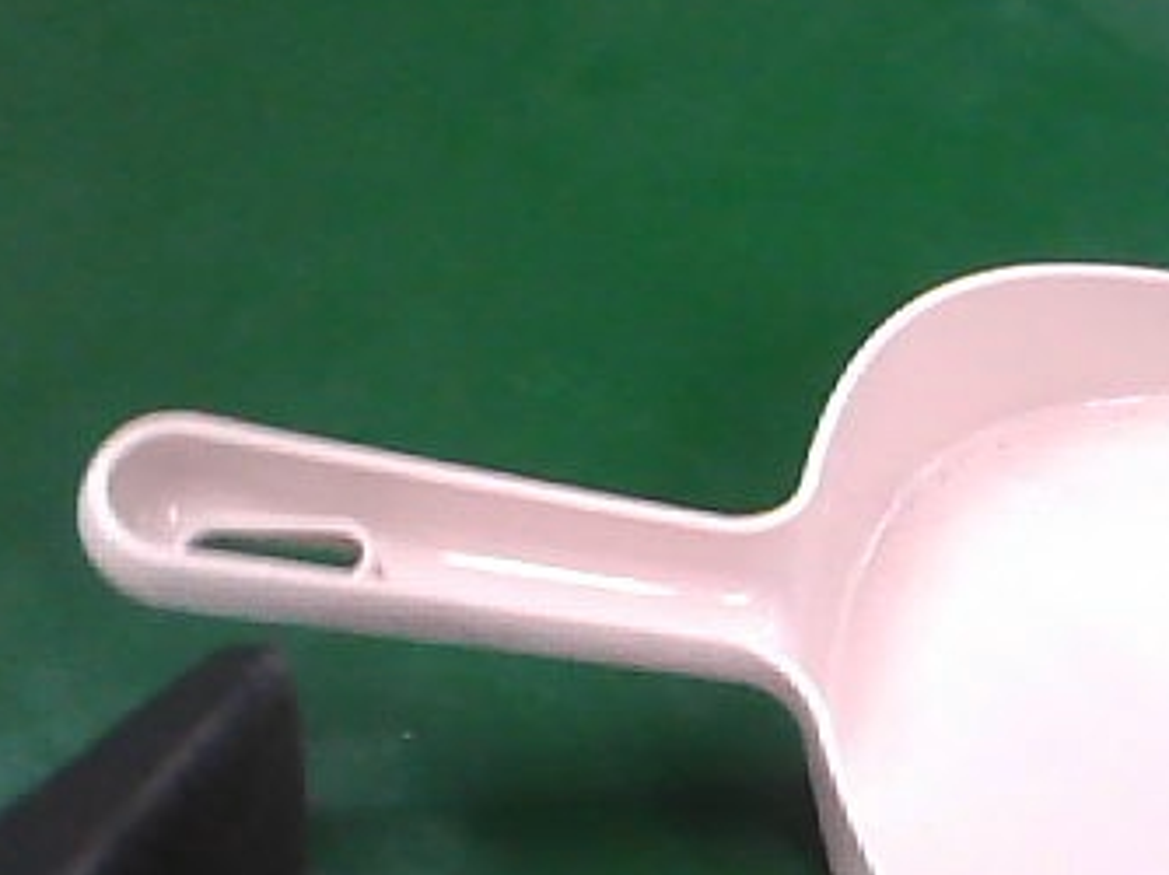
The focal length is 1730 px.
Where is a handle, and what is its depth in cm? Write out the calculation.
Position in the image: (208, 516)
Opposite edges: (80, 497), (764, 588)
Apparent size = sqrt((764 - 80)**2 + (588 - 497)**2) = 690 px
Real size ~ 11.7 cm
Depth = focal length * real size / apparent size = 1730 * 11.7 / 690 = 29.3 cm
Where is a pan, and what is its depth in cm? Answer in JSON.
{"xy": [1093, 505], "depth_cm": 41.7}
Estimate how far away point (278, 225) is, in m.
0.457
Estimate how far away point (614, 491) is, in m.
0.412
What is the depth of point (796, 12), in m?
0.540
